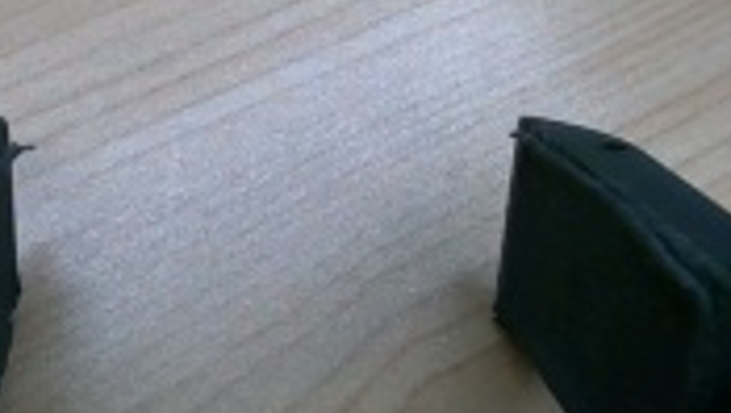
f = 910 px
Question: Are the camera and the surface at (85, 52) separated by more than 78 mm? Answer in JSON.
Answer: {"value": true}

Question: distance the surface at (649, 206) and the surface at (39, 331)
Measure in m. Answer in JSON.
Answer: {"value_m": 0.065}

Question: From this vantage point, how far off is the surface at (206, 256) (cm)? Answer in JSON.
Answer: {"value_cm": 10.9}

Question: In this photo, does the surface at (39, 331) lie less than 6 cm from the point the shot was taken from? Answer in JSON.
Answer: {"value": false}

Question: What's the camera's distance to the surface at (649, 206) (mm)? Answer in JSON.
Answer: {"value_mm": 78}

